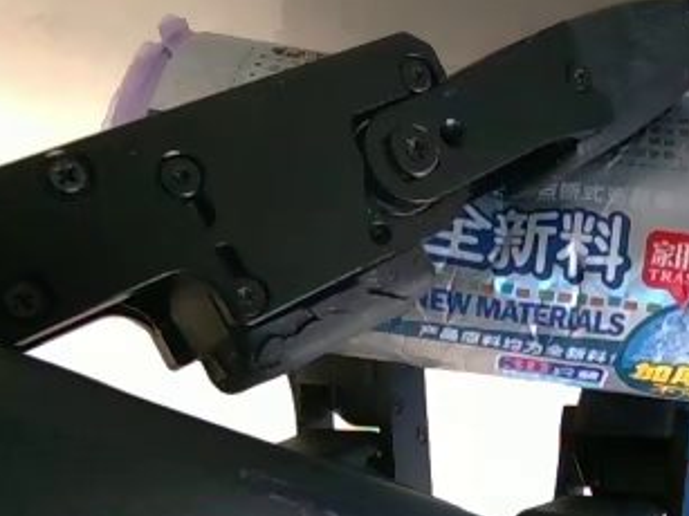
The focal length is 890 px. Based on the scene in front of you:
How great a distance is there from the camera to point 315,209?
0.087 meters

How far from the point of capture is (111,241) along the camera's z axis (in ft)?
0.262

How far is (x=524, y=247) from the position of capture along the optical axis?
0.110 metres

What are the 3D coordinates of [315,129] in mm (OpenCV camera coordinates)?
(-3, -12, 88)

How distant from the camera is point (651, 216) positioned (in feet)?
0.353

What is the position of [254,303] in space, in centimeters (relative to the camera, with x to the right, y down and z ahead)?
(-0.8, 0.4, 8.3)

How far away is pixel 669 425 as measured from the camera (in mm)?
133

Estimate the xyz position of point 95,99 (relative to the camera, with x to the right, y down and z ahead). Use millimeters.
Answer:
(-51, -33, 198)

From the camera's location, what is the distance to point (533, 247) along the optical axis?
0.362 feet

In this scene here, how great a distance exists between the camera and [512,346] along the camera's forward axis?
0.115m

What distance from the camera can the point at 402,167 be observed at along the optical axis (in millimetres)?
89

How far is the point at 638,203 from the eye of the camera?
10.8 cm

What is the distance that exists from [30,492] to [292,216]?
3.6cm
